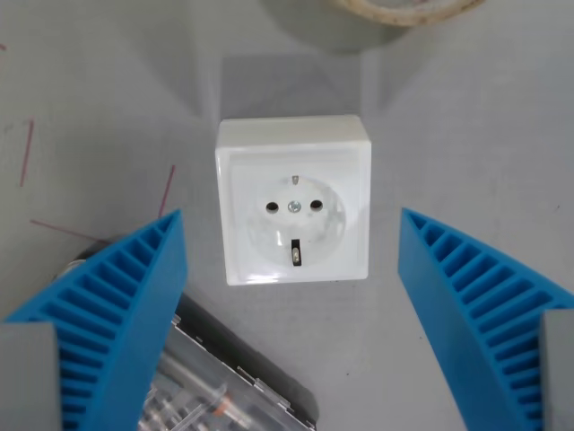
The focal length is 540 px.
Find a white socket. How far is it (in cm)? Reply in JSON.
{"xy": [293, 175], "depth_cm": 21.0}
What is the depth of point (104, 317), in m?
0.110
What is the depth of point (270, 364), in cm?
30.6
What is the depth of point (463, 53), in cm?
24.0
